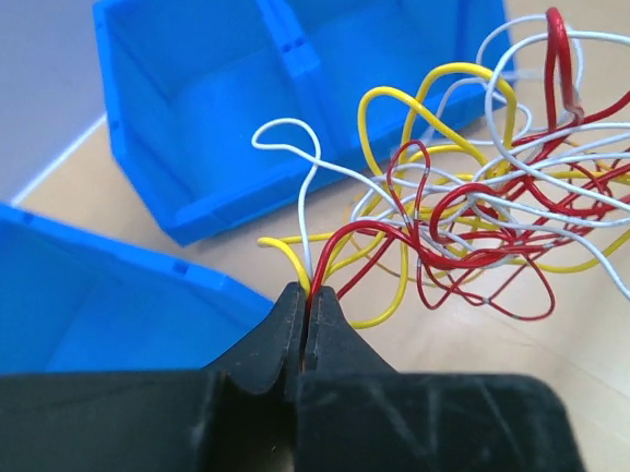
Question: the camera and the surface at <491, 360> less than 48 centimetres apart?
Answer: Yes

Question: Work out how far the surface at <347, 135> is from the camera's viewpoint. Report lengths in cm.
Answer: 33.2

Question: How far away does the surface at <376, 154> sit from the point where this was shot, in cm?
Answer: 35.0

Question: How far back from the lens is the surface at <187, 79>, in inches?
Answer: 19.1

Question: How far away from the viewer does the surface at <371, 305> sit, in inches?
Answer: 12.9

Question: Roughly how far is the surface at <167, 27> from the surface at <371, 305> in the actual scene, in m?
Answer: 0.343

